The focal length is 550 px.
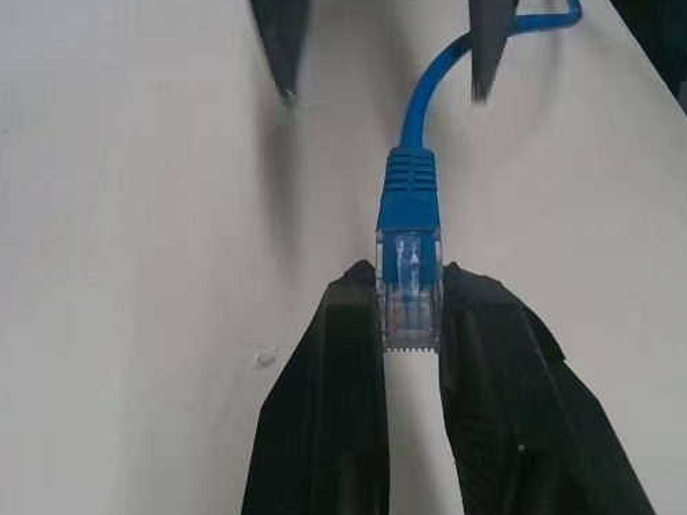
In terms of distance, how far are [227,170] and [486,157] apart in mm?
102

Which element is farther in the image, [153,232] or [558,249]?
[153,232]

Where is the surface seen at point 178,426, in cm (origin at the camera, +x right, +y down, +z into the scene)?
(-4.9, 5.0, 16.4)

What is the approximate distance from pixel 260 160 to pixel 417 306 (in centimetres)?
14.5

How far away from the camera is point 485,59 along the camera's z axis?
0.386 ft

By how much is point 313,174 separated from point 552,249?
9.3 cm

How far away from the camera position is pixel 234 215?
0.206 meters

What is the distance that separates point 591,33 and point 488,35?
162 mm

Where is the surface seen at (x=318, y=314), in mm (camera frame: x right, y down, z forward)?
(-3, 8, 80)

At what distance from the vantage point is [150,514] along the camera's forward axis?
152mm

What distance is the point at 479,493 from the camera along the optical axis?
0.069 meters

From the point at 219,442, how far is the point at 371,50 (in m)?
0.180

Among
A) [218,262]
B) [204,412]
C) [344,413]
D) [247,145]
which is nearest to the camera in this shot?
[344,413]

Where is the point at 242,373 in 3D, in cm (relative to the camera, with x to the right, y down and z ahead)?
(-3.1, 3.6, 17.1)

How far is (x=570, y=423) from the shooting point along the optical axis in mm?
61

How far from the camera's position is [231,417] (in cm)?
16.3

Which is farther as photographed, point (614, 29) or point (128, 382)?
point (614, 29)

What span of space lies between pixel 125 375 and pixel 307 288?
6.4 centimetres

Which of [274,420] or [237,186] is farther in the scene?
[237,186]

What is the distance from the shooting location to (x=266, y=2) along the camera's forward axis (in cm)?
12.0

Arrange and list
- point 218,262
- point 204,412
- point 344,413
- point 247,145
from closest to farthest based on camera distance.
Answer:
point 344,413, point 204,412, point 218,262, point 247,145

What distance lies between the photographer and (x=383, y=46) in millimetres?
248

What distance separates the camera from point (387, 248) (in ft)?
0.302
